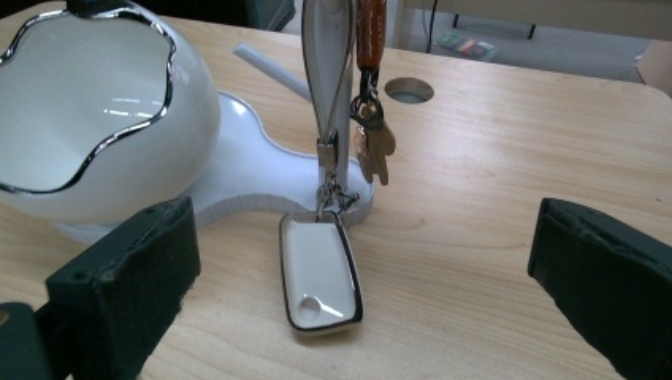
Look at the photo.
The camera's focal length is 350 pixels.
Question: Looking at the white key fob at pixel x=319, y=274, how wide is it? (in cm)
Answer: 4.1 cm

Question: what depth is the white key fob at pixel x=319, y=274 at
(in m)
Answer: 0.192 m

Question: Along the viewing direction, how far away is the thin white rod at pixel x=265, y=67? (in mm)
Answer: 177 mm

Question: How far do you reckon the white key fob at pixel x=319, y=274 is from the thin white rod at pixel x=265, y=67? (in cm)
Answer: 11.5 cm

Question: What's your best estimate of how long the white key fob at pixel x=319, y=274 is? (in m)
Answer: 0.063 m

